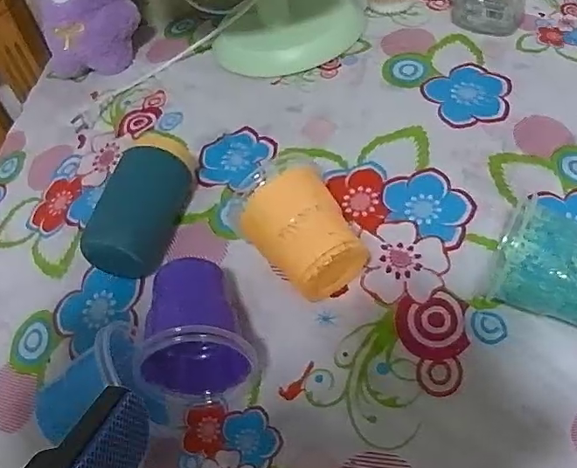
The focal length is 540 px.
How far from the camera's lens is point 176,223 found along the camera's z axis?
1.475 feet

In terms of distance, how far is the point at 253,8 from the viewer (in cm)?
59.4

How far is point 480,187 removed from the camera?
0.402m

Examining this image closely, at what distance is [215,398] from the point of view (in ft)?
1.143

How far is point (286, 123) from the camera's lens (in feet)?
1.623

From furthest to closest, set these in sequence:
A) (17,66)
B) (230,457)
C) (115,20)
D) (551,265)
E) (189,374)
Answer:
(17,66) > (115,20) > (189,374) > (230,457) > (551,265)

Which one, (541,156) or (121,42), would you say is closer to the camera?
(541,156)

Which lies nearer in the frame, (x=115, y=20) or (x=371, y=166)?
(x=371, y=166)

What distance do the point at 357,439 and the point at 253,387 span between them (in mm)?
78

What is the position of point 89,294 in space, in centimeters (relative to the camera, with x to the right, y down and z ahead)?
(-16.7, 5.0, 42.7)

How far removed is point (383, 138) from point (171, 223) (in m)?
0.193

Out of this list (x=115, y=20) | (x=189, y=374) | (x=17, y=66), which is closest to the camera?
(x=189, y=374)

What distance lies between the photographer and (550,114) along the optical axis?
432 mm

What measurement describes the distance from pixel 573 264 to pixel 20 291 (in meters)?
0.445

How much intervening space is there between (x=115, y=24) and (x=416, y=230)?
1.434ft

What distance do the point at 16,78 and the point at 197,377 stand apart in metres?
0.590

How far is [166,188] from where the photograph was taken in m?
0.420

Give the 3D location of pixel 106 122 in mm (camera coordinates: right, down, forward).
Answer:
(-205, -122, 565)

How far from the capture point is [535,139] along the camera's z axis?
0.419 meters

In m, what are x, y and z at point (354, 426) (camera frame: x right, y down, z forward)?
(0.038, 0.119, 0.316)

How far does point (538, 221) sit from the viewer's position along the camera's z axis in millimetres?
293

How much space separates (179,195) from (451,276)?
222mm

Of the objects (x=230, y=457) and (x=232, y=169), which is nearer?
(x=230, y=457)
